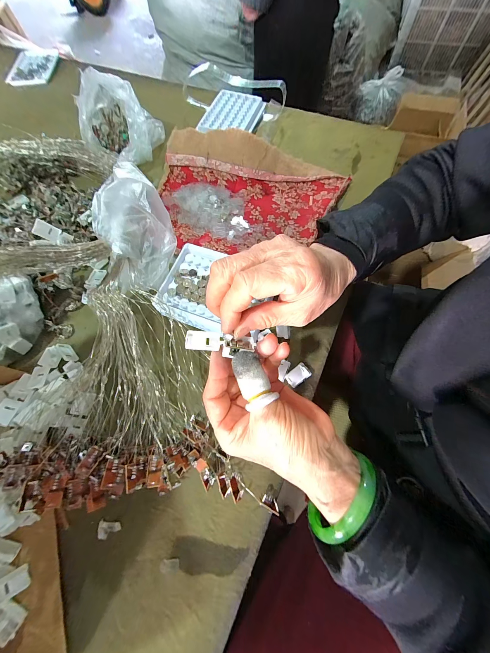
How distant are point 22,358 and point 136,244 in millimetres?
200

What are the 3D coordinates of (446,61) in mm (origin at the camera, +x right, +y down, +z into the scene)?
(1426, -1880, 1697)

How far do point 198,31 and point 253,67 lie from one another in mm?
269

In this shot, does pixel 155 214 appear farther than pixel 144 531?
Yes

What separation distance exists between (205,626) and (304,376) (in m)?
0.235

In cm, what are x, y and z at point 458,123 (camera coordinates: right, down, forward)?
(112.3, -106.9, 125.9)

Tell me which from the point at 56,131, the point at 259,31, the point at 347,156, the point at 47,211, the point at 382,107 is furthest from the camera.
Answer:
the point at 382,107

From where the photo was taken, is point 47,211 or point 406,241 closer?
point 406,241

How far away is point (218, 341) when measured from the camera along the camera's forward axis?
19.3 centimetres

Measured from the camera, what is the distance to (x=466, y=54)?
1626 mm

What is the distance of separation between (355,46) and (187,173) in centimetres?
143.8

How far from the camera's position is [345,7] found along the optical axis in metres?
1.044

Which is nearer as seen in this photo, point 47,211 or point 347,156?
point 47,211

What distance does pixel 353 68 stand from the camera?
3.835 ft

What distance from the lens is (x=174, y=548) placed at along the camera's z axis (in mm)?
228

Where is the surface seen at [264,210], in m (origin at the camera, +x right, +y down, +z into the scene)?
(0.029, -0.172, 0.356)

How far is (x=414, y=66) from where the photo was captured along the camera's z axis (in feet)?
5.838

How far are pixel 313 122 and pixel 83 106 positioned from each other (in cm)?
39.0

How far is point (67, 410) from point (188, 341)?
19.3 cm

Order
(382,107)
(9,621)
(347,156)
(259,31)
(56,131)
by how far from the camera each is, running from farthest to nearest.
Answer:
(382,107) > (259,31) > (56,131) > (347,156) > (9,621)

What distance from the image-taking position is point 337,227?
0.783 feet

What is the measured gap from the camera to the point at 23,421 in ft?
0.806

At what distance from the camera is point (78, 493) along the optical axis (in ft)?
0.690
